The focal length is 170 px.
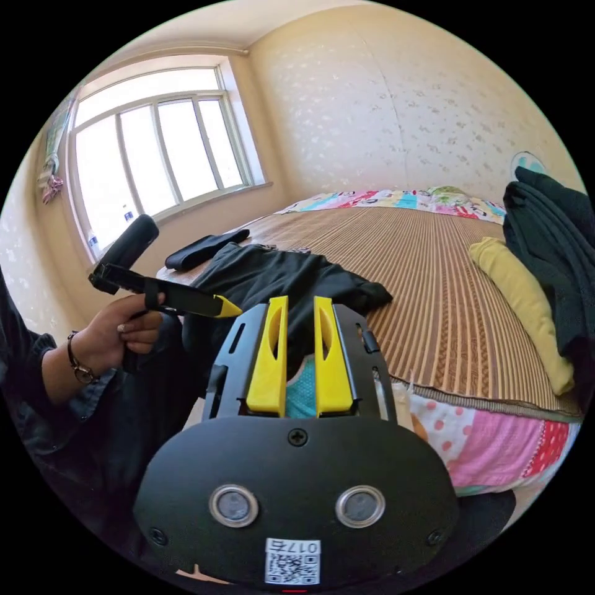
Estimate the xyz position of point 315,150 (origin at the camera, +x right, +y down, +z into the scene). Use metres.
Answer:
(0.246, -1.831, 1.609)

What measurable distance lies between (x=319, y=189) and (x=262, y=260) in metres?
2.031

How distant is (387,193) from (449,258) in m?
1.405

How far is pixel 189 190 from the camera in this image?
147.3cm

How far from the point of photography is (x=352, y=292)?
276 mm

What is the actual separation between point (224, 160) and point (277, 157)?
0.718 metres

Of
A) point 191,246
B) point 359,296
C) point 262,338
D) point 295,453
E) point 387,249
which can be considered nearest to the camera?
point 295,453

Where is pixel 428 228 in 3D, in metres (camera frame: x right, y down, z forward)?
(0.541, -0.305, 0.545)

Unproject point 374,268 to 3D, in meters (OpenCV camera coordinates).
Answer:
(0.190, -0.084, 0.388)

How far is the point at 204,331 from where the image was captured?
0.315m

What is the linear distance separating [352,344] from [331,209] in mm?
1191

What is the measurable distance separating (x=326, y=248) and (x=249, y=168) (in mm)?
2205

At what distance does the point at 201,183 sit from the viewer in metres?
1.553

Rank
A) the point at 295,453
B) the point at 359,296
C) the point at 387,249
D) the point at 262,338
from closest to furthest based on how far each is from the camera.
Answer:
the point at 295,453 < the point at 262,338 < the point at 359,296 < the point at 387,249

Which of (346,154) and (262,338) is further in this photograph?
(346,154)

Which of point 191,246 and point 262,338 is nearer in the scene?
point 262,338

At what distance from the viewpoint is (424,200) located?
978 millimetres

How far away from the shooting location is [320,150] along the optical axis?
158.2cm

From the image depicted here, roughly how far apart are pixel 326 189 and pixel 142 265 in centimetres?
220.0

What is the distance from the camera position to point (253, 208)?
6.284 ft

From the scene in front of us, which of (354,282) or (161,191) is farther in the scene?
(161,191)

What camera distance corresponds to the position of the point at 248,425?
47 millimetres

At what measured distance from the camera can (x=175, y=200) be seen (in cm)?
139.1
